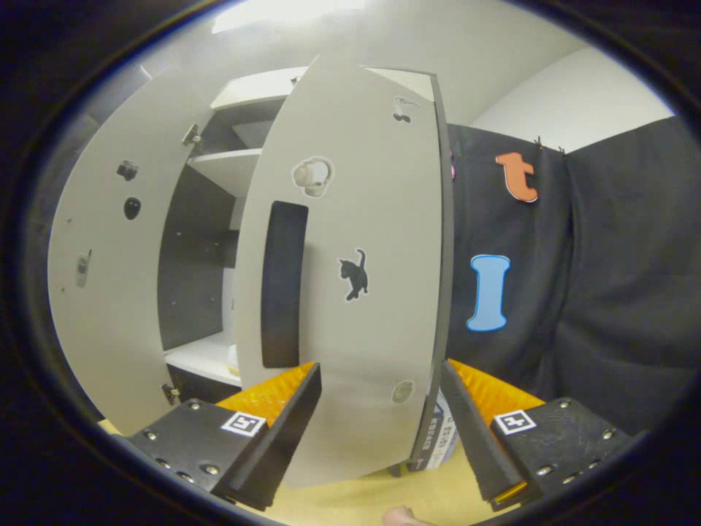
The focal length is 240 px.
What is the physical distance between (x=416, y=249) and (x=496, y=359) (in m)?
0.752

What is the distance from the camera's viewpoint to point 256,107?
402 millimetres

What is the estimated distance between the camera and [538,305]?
670 millimetres

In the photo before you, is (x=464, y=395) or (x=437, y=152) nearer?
(x=464, y=395)

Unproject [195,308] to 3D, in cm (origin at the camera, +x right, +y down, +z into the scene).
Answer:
(-38.9, 12.2, 47.6)

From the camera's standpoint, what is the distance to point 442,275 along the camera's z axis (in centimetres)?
30.7

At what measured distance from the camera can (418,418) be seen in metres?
0.279

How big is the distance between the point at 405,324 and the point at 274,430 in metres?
0.233

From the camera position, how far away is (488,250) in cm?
73.0

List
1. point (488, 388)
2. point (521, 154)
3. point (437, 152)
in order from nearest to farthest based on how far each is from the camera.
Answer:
point (488, 388) < point (437, 152) < point (521, 154)

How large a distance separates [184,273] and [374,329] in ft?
1.468

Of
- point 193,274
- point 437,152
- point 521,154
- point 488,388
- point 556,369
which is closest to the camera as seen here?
point 488,388

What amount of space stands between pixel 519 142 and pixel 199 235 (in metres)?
1.330

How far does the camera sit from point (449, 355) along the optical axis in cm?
72.0

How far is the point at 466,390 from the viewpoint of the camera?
9.3cm

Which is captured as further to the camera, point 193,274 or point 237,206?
point 237,206

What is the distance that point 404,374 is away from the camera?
0.892 feet

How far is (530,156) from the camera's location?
0.742 metres

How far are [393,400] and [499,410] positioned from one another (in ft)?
0.784

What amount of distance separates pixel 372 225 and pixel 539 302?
2.737 feet

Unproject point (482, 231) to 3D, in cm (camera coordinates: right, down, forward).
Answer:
(47.2, -13.4, 74.0)

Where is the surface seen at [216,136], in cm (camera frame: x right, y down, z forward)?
(-34.1, -34.7, 42.0)
